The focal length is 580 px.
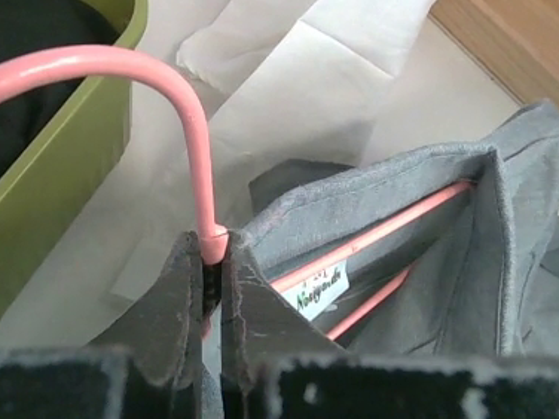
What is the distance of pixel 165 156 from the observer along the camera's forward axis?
0.517 meters

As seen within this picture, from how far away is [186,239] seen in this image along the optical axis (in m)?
0.137

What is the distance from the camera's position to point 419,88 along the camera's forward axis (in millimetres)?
619

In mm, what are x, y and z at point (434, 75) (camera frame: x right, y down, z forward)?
(165, -145, 631)

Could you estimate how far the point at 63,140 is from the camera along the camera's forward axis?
1.116ft

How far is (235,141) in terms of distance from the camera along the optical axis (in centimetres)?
49.4

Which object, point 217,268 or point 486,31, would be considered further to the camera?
point 486,31

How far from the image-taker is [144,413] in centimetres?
4.5

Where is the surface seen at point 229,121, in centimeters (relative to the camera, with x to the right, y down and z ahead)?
(-4.2, -7.4, 47.7)

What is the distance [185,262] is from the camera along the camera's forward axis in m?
0.119

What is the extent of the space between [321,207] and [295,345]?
10.3cm

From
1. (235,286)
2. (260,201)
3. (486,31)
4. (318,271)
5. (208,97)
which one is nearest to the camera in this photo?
(235,286)

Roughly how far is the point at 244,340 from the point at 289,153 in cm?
42.9

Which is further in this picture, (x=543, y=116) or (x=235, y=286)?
(x=543, y=116)

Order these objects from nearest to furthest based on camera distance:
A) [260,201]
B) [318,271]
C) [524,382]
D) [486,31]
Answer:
[524,382] → [318,271] → [260,201] → [486,31]

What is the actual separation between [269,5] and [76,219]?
30.6 cm

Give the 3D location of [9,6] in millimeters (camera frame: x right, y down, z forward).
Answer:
(-201, -151, 404)

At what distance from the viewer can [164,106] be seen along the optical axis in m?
0.551

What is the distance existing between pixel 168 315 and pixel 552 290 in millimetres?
472

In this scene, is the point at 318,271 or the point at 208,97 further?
the point at 208,97

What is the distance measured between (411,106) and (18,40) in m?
0.384

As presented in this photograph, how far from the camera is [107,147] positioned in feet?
1.461

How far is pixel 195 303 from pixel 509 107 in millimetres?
597
